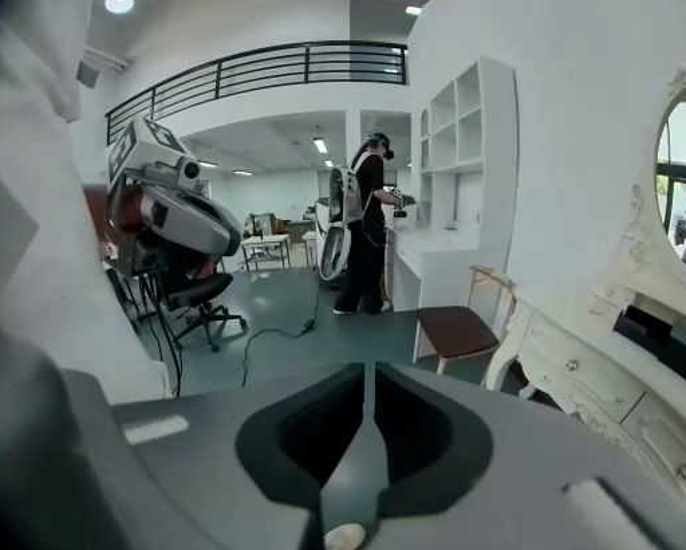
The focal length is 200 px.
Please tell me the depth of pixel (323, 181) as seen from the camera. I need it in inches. 170.4 in
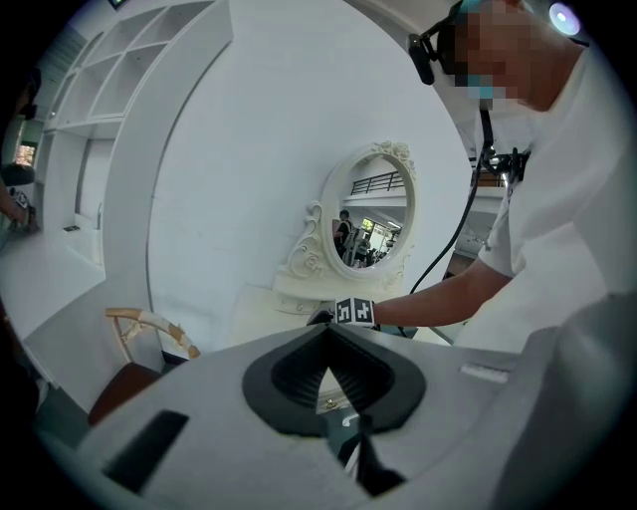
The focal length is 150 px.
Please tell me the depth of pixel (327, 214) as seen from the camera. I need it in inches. 23.8 in
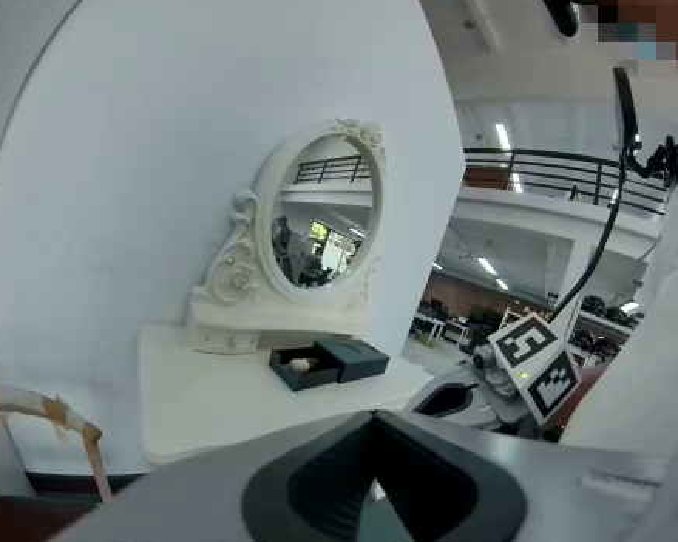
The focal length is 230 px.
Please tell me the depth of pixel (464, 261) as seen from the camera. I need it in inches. 209.3 in
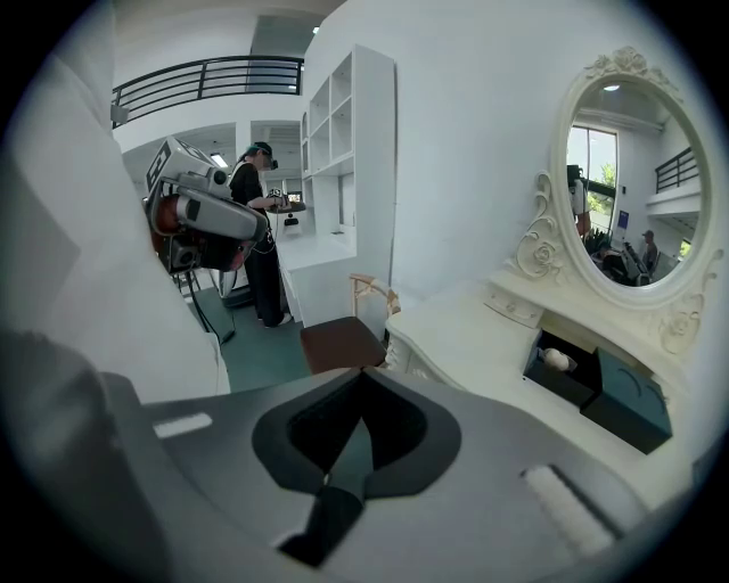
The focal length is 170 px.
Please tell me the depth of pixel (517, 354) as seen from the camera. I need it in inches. 12.0 in
